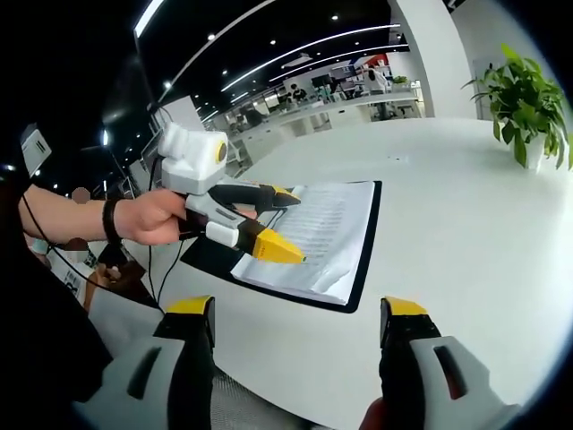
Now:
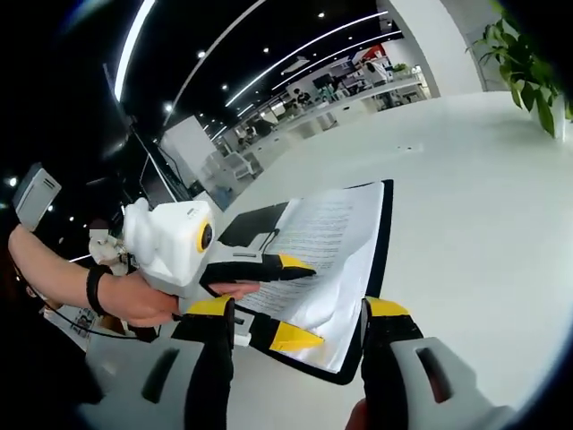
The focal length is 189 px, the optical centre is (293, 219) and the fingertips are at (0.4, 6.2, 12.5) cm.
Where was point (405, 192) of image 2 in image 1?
[392, 195]
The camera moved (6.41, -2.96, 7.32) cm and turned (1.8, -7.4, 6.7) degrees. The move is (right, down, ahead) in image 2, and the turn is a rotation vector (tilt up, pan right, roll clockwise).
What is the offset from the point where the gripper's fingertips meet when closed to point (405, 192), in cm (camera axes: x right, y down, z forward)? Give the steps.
In image 1: (392, 195)
Lens distortion: too large to triangulate
Depth by eye: about 26.4 cm
Right of the camera: about 17.9 cm
Down from the camera: about -4.3 cm
Offset = (right, down, depth) - fingertips = (17.9, -4.3, 26.4) - (0.4, 6.2, 12.5) = (17.5, -10.5, 13.9) cm
If I closed now, would that point be between the fingertips? no
